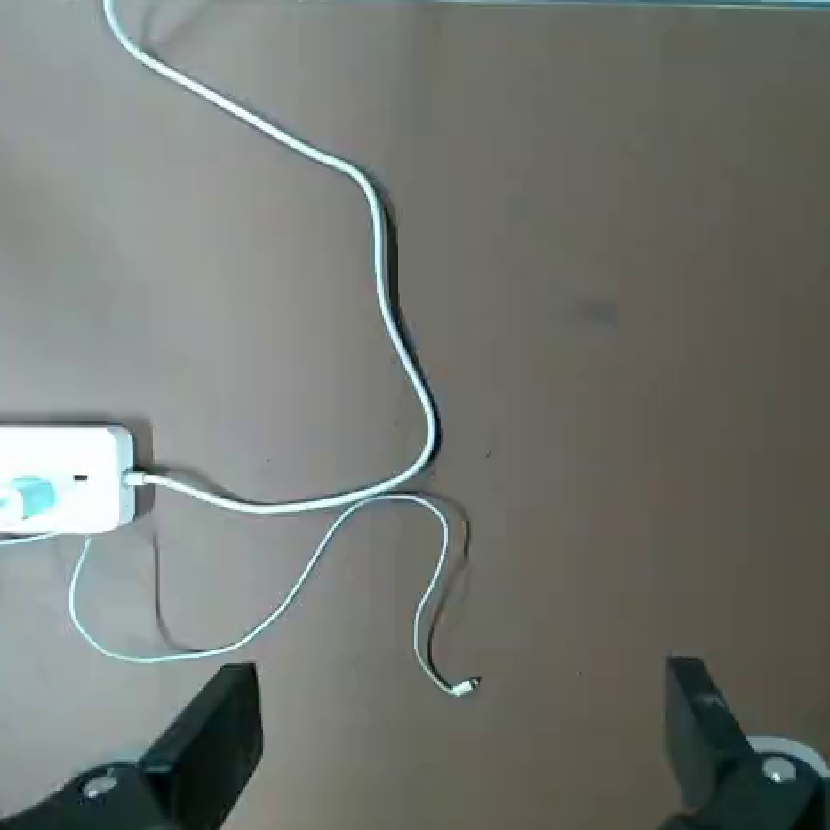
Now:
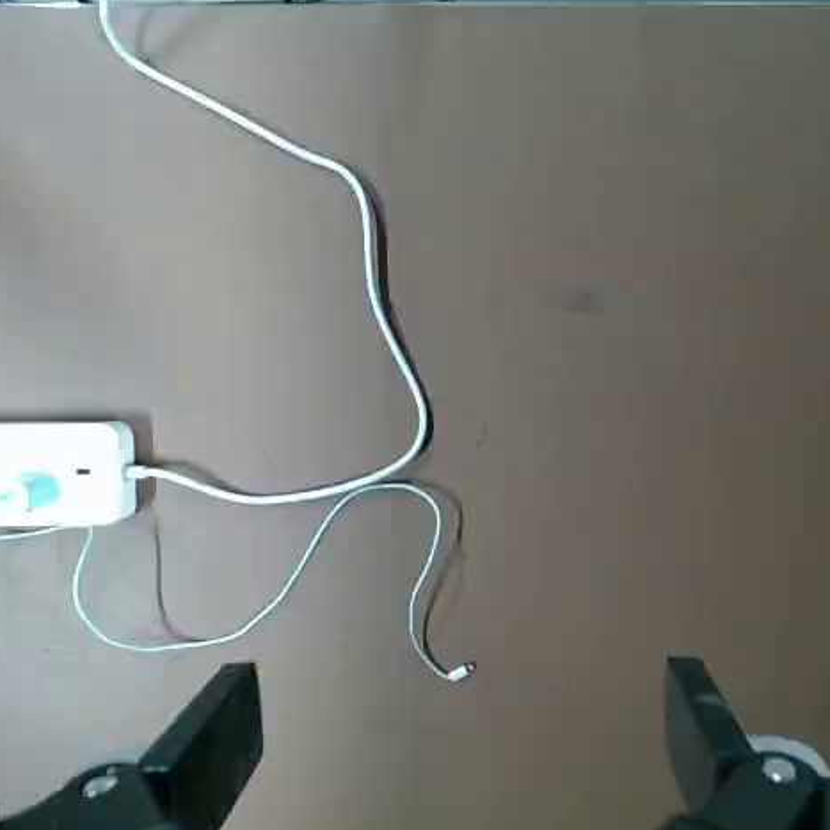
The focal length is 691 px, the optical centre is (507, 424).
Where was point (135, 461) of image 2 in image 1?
[134, 467]
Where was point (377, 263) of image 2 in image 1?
[387, 270]
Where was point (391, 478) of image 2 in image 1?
[398, 489]
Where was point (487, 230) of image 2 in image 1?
[500, 236]
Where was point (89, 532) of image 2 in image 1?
[86, 540]
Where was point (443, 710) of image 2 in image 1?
[445, 724]
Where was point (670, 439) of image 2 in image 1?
[683, 454]
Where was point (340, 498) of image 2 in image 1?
[345, 508]
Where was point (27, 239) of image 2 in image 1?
[25, 236]
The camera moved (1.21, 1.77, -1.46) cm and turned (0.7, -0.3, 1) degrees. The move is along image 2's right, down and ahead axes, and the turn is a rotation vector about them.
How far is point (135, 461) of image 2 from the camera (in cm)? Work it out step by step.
Same point in image 1: (134, 467)
Lens distortion: small
Without the rotation = (134, 467) rotated by (-0.7, 0.3, -1) degrees = (139, 482)
Parallax in y = 482 - 461 = 21 px
Pixels from centre = 482 - 424 = 58 px
Depth = (focal length * move down - pixels from centre * move ahead) / parallax = (691 * 1.77 - 58 * (-1.46)) / 21 = (1223.07 - (-84.68)) / 21 = 1307.75 / 21 = 62.3 cm
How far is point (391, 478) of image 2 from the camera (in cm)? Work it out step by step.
Same point in image 1: (398, 489)
Lens distortion: small
Without the rotation = (398, 489) rotated by (-0.7, 0.3, -1) degrees = (403, 499)
Parallax in y = 499 - 478 = 21 px
Pixels from centre = 499 - 424 = 75 px
Depth = (focal length * move down - pixels from centre * move ahead) / parallax = (691 * 1.77 - 75 * (-1.46)) / 21 = (1223.07 - (-109.5)) / 21 = 1332.57 / 21 = 63.5 cm
